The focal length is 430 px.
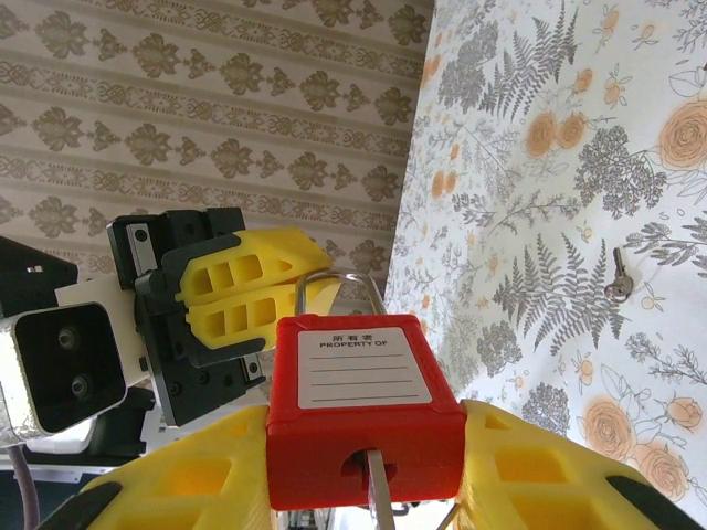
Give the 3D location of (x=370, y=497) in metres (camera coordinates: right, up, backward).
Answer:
(0.002, -0.042, -0.077)

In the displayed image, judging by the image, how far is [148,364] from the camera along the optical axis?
19.6 centimetres

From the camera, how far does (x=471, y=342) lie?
47.0 centimetres

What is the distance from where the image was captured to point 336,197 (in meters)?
0.802

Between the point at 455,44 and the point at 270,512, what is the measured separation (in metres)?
0.644

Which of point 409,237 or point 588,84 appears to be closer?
point 588,84

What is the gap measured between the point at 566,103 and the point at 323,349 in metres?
0.359

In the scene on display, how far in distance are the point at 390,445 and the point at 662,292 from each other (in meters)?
0.256

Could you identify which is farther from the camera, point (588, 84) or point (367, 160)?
point (367, 160)

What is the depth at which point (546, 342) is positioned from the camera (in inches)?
13.98

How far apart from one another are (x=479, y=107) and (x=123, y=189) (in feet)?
1.909

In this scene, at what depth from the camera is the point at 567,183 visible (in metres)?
0.351

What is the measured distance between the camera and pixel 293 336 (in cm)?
10.6

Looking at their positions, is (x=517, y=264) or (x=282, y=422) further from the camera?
(x=517, y=264)

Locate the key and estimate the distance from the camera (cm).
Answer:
[372,491], 7.5 cm

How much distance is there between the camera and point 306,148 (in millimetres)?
773

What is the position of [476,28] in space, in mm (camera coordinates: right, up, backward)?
(151, 299, -540)

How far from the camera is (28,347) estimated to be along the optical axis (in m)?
0.138
